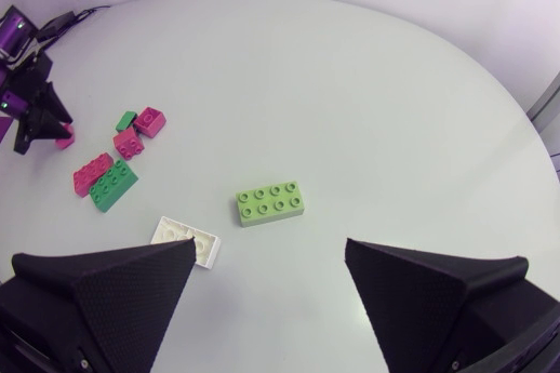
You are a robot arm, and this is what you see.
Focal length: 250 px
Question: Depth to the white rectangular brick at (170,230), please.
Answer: 22.2 cm

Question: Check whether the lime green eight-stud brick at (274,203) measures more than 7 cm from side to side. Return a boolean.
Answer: false

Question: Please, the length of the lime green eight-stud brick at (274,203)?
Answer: 6.1 cm

